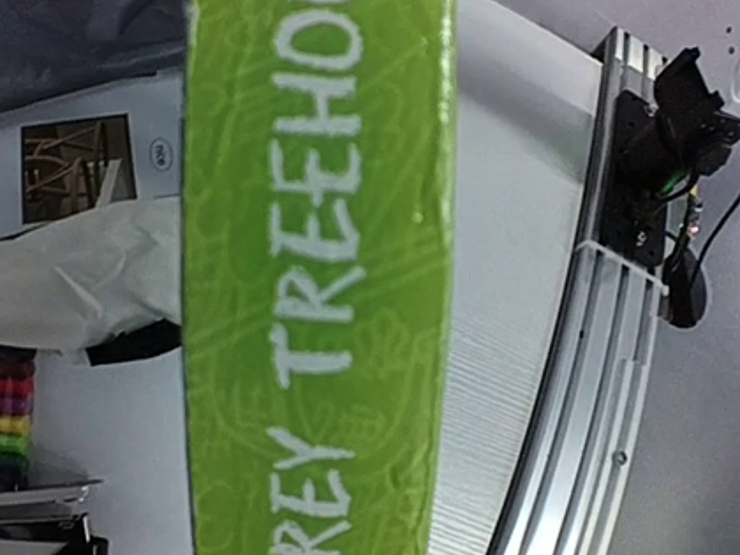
Query: More than 30 inches between the camera and pixel (555, 138)? Yes or no?
Result: no
Query: What depth would a depth sensor at the camera report for pixel (32, 32)?
Result: about 12.6 inches
Query: Which object, pixel (131, 532) or pixel (147, 90), has more distance to the camera?
Result: pixel (147, 90)
Query: From this vantage point, how far off is pixel (217, 545)?
Result: about 2.1 inches
Query: Pixel (594, 377) is how far from the camera?
Result: about 18.1 inches
Query: What depth would a depth sensor at the camera report for pixel (487, 332)?
Result: about 18.1 inches
Query: I need the actual distance from pixel (147, 90) to pixel (217, 545), not the on-screen one.
Result: about 15.5 inches
